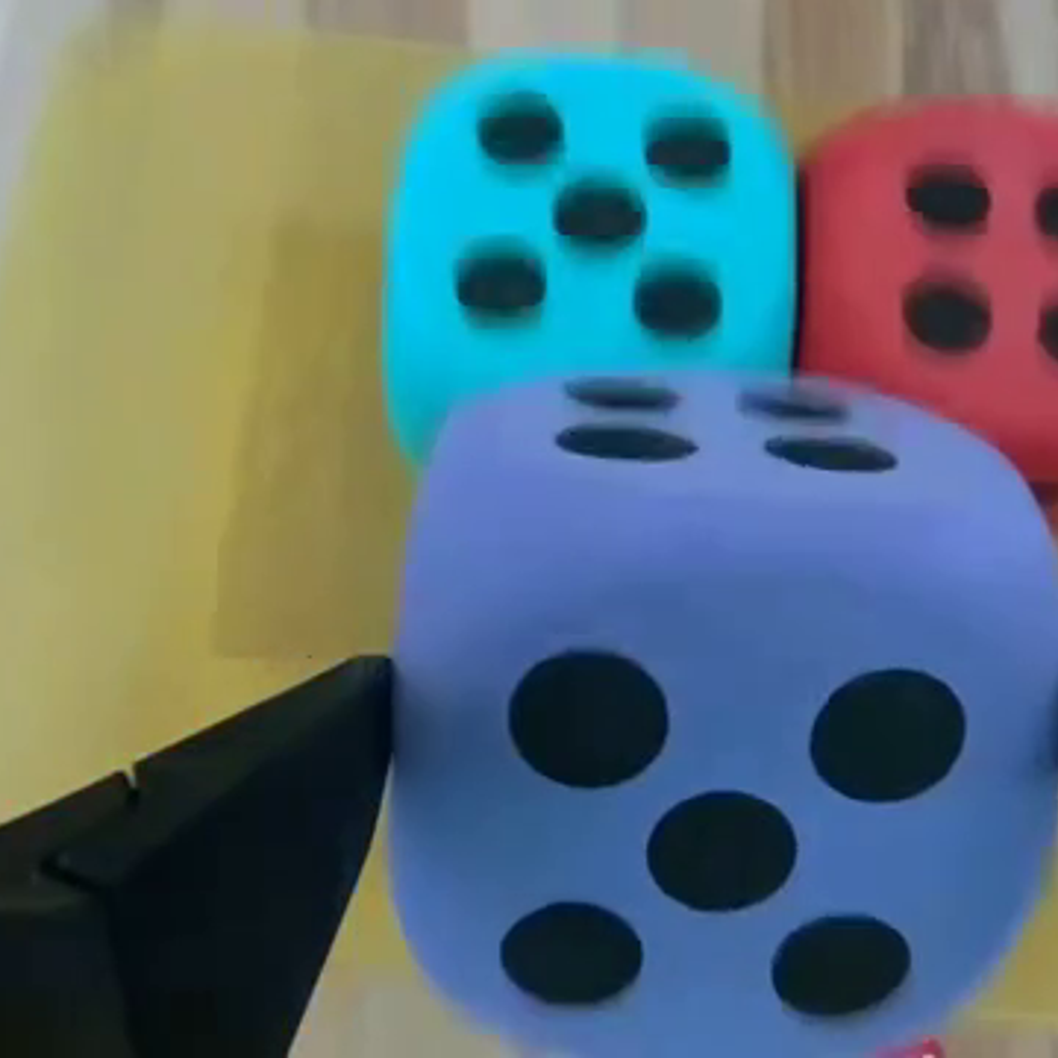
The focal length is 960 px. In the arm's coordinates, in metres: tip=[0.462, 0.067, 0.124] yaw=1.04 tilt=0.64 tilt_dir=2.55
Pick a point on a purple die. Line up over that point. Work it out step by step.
Purple die: at (730, 650)
Where the gripper would land: (737, 692)
Gap right in the picture ~ -0.002 m
Gap up in the picture ~ 0.003 m
Picture right, in the arm's axes = (cos(yaw), sin(yaw)) = (cos(1.04), sin(1.04)) = (0.506, 0.862)
Picture up, in the arm's axes = (-sin(yaw), cos(yaw)) = (-0.862, 0.506)
Move = gap right * picture right + gap up * picture up = -0.002 * (0.506, 0.862) + 0.003 * (-0.862, 0.506) = (-0.004, 0.000) m
New position = tip + move = (0.462, 0.067) + (-0.004, 0.000) = (0.458, 0.067) m
Length of the move = sqrt((-0.004)**2 + 0.000**2) = 0.004 m
Already lined up (within 0.02 m)? 0.004 < 0.02, so yes
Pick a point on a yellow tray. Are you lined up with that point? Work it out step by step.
Yellow tray: at (180, 495)
Where the gripper would land: (737, 692)
Gap right in the picture ~ -0.125 m
Gap up in the picture ~ 0.065 m
Picture right, in the arm's axes = (cos(yaw), sin(yaw)) = (cos(1.04), sin(1.04)) = (0.506, 0.862)
Picture up, in the arm's axes = (-sin(yaw), cos(yaw)) = (-0.862, 0.506)
Move = gap right * picture right + gap up * picture up = -0.125 * (0.506, 0.862) + 0.065 * (-0.862, 0.506) = (-0.119, -0.075) m
New position = tip + move = (0.462, 0.067) + (-0.119, -0.075) = (0.343, -0.008) m
Length of the move = sqrt((-0.119)**2 + (-0.075)**2) = 0.141 m
Lined up (within 0.02 m)? 0.141 >= 0.02, so no
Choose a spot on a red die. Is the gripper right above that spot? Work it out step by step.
Red die: at (1003, 277)
Where the gripper would land: (737, 692)
Gap right in the picture ~ 0.060 m
Gap up in the picture ~ 0.085 m
Picture right, in the arm's axes = (cos(yaw), sin(yaw)) = (cos(1.04), sin(1.04)) = (0.506, 0.862)
Picture up, in the arm's axes = (-sin(yaw), cos(yaw)) = (-0.862, 0.506)
Move = gap right * picture right + gap up * picture up = 0.060 * (0.506, 0.862) + 0.085 * (-0.862, 0.506) = (-0.043, 0.095) m
New position = tip + move = (0.462, 0.067) + (-0.043, 0.095) = (0.419, 0.162) m
Length of the move = sqrt((-0.043)**2 + 0.095**2) = 0.104 m
Lined up (within 0.02 m)? 0.104 >= 0.02, so no
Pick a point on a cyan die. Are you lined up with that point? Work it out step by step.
Cyan die: at (592, 224)
Where the gripper would land: (737, 692)
Gap right in the picture ~ -0.019 m
Gap up in the picture ~ 0.093 m
Picture right, in the arm's axes = (cos(yaw), sin(yaw)) = (cos(1.04), sin(1.04)) = (0.506, 0.862)
Picture up, in the arm's axes = (-sin(yaw), cos(yaw)) = (-0.862, 0.506)
Move = gap right * picture right + gap up * picture up = -0.019 * (0.506, 0.862) + 0.093 * (-0.862, 0.506) = (-0.090, 0.031) m
New position = tip + move = (0.462, 0.067) + (-0.090, 0.031) = (0.372, 0.098) m
Length of the move = sqrt((-0.090)**2 + 0.031**2) = 0.095 m
Lined up (within 0.02 m)? 0.095 >= 0.02, so no
